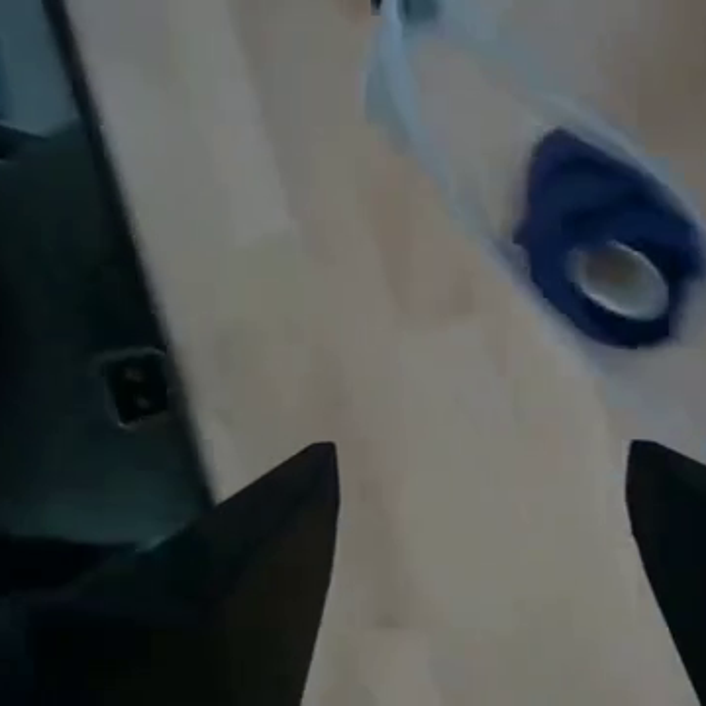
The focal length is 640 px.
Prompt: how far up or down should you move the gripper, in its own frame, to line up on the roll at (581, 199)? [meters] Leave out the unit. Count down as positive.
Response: -0.038

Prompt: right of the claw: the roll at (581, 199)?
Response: Yes

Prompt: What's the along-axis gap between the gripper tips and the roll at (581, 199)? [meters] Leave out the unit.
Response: 0.057

